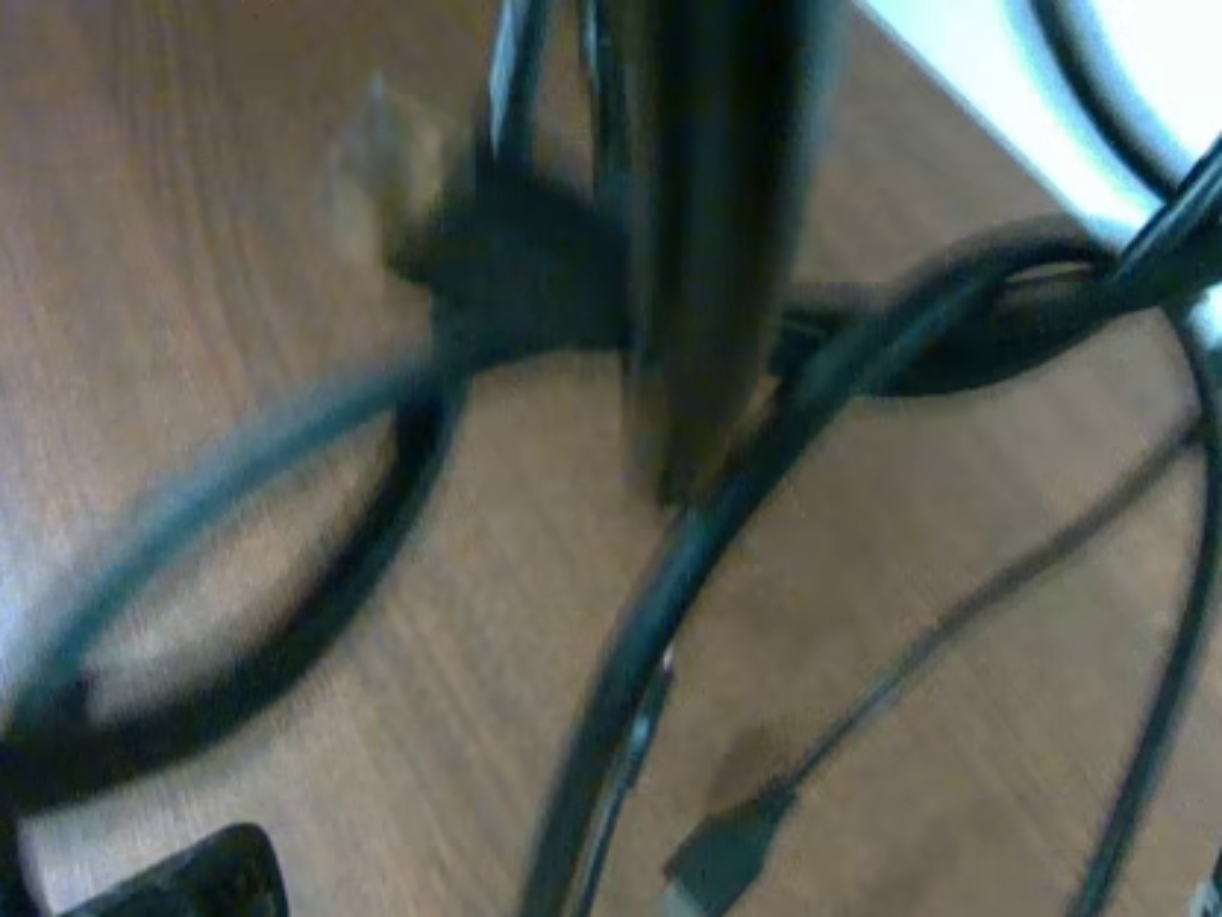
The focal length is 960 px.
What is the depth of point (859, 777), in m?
0.33
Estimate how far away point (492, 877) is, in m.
0.29
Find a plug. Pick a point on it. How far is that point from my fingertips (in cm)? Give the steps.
Where the fingertips would meet: pixel (747, 877), depth ≈ 9.5 cm
Plug: pixel (715, 865), depth ≈ 30.3 cm
Forward = object depth - fingertip depth = 30.3 - 9.5 = 20.8 cm
Right of the fingertips ≈ -1.1 cm
Down from the fingertips ≈ 7.3 cm
Straight-line distance = √(forward² + right² + down²) = √(20.8² + (-1.1)² + 7.3²) = 22.1 cm
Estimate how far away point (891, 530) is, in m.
0.39
